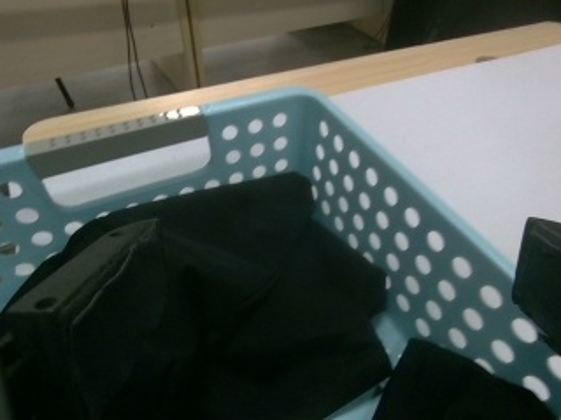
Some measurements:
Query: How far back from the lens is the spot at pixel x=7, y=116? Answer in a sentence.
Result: The estimated depth of the spot at pixel x=7, y=116 from the camera is 146.7 centimetres.
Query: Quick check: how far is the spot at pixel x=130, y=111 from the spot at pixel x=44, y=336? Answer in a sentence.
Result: In the real scene, the spot at pixel x=130, y=111 and the spot at pixel x=44, y=336 are separated by 35.7 centimetres, point to point.
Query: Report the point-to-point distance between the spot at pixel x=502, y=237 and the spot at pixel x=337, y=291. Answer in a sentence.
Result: A string stretched from the spot at pixel x=502, y=237 to the spot at pixel x=337, y=291 would measure 13.7 centimetres.
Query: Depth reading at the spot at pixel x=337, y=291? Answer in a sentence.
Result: The picture puts the spot at pixel x=337, y=291 at a depth of 18.8 centimetres.
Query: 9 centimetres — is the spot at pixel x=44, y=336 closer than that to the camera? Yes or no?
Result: yes
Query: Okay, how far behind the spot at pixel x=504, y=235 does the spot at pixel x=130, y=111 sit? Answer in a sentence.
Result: Subtracting the depth of the spot at pixel x=504, y=235 from that of the spot at pixel x=130, y=111 gives 12.7 centimetres.
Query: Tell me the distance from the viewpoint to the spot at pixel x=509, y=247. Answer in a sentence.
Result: In this image, the depth of the spot at pixel x=509, y=247 is roughly 24.2 centimetres.
